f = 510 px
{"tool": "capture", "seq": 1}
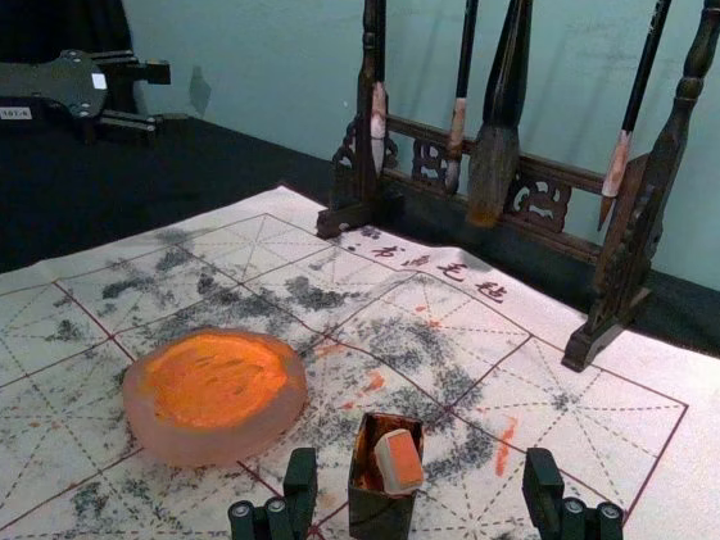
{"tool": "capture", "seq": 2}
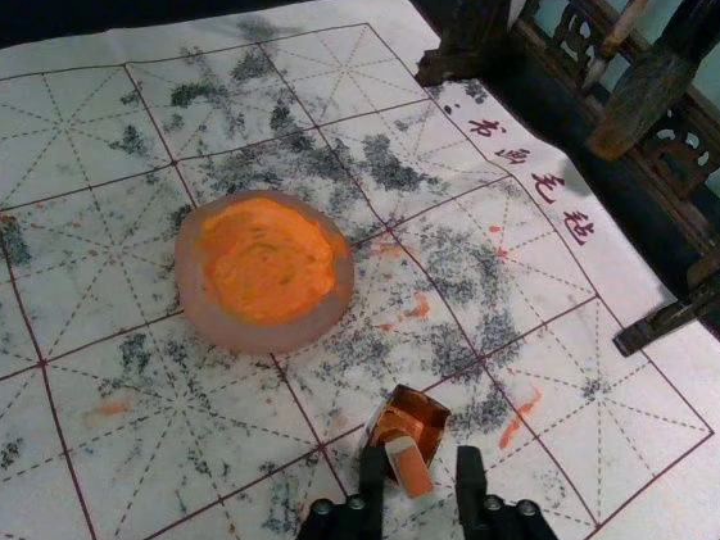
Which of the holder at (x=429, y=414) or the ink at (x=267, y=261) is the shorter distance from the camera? holder
